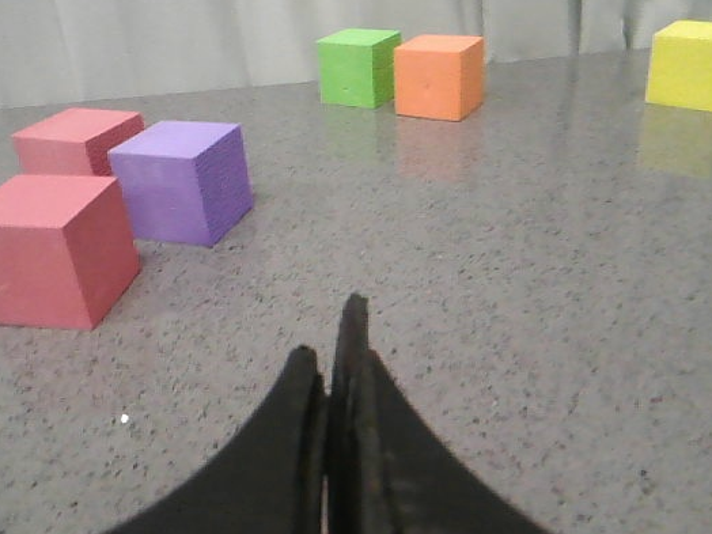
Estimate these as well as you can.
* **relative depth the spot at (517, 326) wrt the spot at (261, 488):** 24.9 centimetres
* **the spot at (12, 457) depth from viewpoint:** 26.8 centimetres
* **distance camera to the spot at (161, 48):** 70.1 centimetres
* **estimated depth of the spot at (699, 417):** 26.4 centimetres
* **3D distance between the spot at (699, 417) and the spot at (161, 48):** 62.5 centimetres
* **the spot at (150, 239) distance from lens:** 42.1 centimetres
